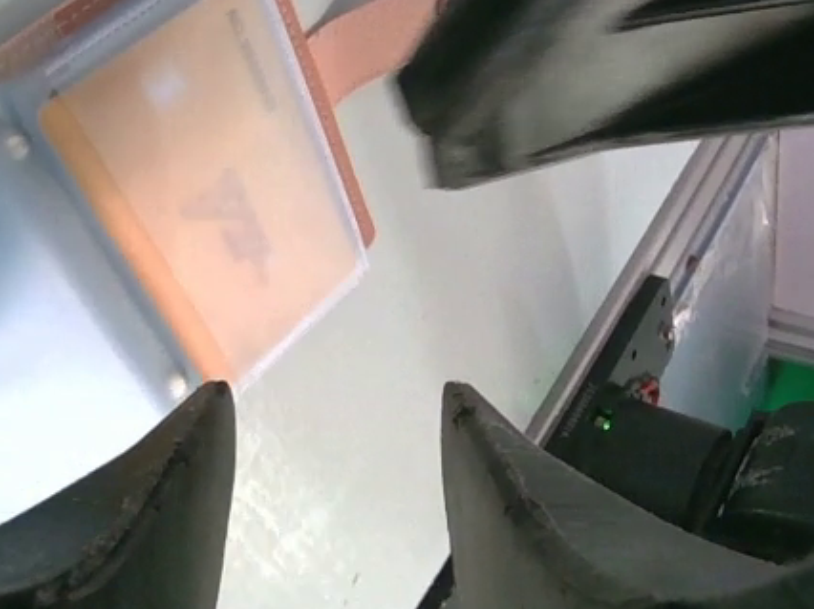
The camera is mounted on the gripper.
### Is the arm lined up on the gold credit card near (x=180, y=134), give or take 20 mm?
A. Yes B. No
B

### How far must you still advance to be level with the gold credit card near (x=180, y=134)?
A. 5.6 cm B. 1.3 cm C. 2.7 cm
A

